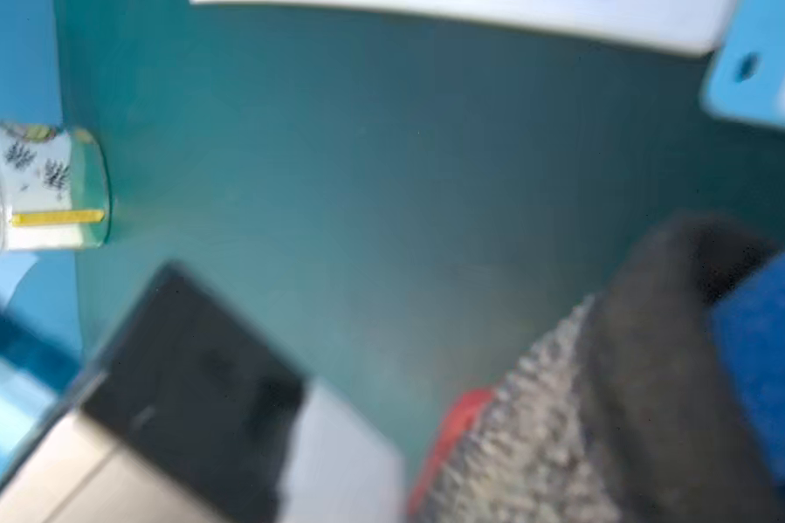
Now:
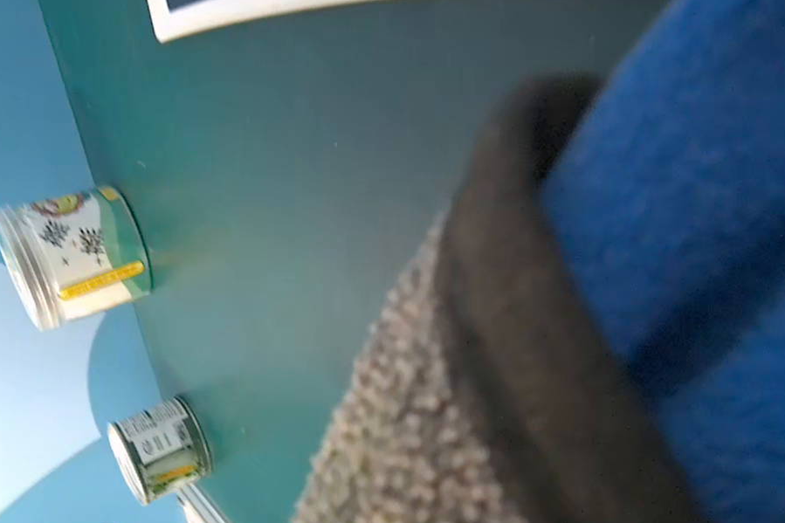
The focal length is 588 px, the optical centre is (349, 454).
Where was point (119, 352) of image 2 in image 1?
[46, 297]
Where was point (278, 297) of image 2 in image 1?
[262, 269]
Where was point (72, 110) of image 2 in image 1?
[54, 44]
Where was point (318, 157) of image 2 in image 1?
[345, 143]
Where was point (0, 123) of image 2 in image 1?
out of view
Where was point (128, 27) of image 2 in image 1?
out of view
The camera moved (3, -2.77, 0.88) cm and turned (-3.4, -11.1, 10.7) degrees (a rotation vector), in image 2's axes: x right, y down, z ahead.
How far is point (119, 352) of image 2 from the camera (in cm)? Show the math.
In image 1: (46, 297)
Lens distortion: small, but non-square pixels can throw off triangulation
Depth: about 58.9 cm
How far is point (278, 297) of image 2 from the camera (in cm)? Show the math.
In image 1: (262, 269)
Lens distortion: small, but non-square pixels can throw off triangulation
Depth: about 27.7 cm
